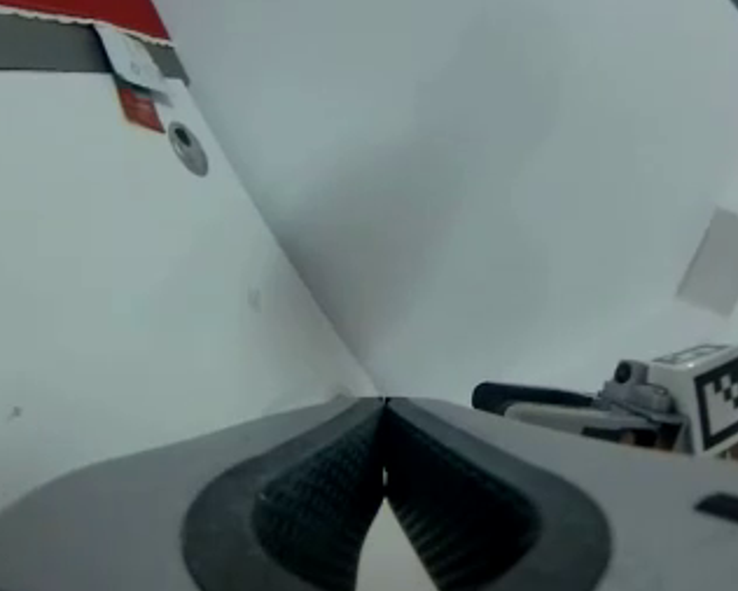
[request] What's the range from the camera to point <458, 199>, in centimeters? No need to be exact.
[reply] 53 centimeters.
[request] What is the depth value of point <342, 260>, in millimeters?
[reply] 563 millimeters.
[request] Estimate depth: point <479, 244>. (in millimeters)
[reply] 574 millimeters.
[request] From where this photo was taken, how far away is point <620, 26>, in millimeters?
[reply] 396 millimeters.
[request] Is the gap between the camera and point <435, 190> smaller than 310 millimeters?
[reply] No.
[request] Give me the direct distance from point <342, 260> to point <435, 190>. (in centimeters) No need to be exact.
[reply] 19 centimeters.
